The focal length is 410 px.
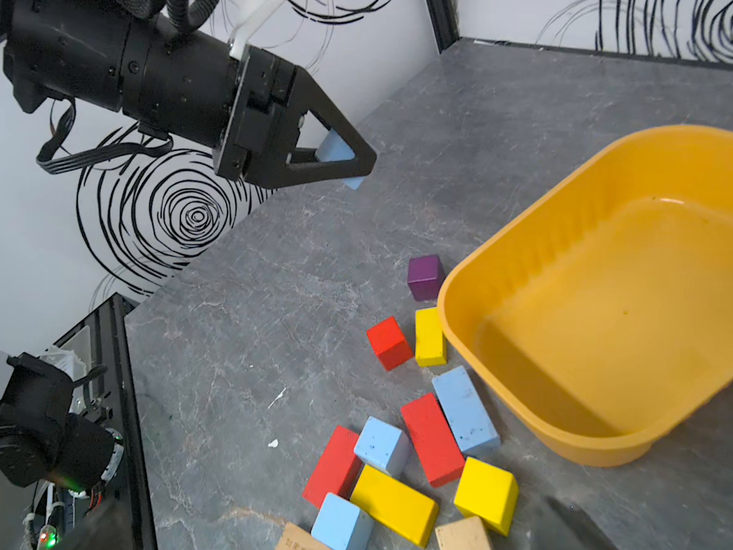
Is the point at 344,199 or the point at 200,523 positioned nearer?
the point at 200,523

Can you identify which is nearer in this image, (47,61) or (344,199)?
(47,61)

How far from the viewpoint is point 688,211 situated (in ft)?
1.20

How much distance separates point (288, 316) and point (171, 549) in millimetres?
237

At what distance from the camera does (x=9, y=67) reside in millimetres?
198

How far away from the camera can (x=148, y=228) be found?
0.65 metres

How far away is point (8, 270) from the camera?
0.57 meters

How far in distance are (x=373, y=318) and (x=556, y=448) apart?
20.2 centimetres

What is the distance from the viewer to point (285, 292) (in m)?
0.51

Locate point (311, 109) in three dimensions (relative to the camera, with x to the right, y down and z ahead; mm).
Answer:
(-33, -89, 238)

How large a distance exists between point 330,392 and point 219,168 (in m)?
0.24

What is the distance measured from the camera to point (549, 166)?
46.6 centimetres

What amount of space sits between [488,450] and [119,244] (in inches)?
24.17

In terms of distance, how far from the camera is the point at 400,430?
31.3 centimetres

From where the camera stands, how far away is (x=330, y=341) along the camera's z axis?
43.1 cm

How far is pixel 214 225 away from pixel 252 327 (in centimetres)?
29.3

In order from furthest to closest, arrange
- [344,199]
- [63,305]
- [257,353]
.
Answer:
[63,305] → [344,199] → [257,353]

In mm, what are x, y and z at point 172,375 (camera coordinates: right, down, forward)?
(-243, 116, 490)

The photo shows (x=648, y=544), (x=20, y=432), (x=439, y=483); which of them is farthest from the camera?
(x=20, y=432)

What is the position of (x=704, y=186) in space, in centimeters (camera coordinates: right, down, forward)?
(26.2, -6.4, 35.2)

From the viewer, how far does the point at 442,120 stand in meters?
0.60

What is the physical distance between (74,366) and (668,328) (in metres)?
0.70
